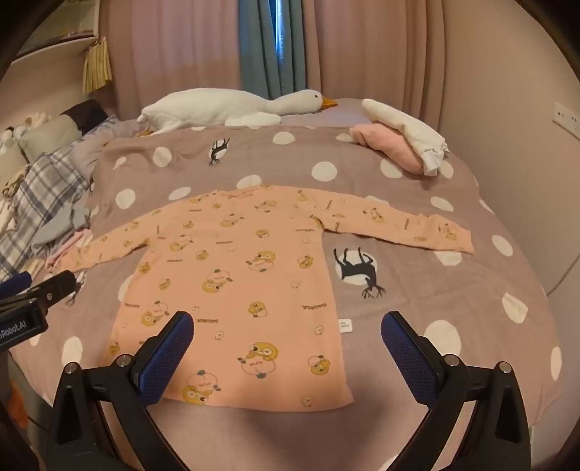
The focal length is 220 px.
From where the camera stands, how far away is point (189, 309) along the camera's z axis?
30.4 centimetres

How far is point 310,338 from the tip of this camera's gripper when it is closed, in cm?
16.0

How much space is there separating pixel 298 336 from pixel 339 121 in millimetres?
819

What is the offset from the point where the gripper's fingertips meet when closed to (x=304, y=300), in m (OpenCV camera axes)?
(0.020, 0.034, 0.181)

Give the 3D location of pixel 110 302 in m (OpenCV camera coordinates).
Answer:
(-0.332, 0.097, 0.310)

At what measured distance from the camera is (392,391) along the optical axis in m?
0.207

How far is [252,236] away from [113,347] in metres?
0.320

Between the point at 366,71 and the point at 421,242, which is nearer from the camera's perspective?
the point at 421,242

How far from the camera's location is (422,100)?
1.011m

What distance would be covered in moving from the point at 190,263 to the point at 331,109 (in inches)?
38.47

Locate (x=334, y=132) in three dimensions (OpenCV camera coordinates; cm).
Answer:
(14.7, -38.4, 65.4)

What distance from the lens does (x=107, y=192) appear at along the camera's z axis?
1.715 ft

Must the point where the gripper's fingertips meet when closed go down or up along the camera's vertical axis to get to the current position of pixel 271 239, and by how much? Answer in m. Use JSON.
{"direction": "up", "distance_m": 0.056}

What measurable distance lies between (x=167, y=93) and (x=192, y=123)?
81.7 centimetres

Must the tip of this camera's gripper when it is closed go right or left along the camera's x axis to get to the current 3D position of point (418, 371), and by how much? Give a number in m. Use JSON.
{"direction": "right", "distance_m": 0.050}

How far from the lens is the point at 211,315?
297 millimetres

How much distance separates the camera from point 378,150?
560 millimetres

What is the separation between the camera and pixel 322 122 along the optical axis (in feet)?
2.523

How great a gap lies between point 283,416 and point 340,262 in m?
0.247

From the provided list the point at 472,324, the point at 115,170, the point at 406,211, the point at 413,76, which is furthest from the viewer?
the point at 413,76

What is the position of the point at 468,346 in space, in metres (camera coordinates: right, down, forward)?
(0.259, 0.140, 0.225)

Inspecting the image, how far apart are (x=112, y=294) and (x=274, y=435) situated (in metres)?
0.370

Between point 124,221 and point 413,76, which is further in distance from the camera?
point 413,76

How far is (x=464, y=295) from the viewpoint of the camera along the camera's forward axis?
0.287 meters

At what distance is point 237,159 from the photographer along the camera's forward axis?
0.598m

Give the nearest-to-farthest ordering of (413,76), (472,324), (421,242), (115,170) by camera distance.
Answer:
1. (472,324)
2. (421,242)
3. (115,170)
4. (413,76)

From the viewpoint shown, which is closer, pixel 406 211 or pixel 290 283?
pixel 290 283
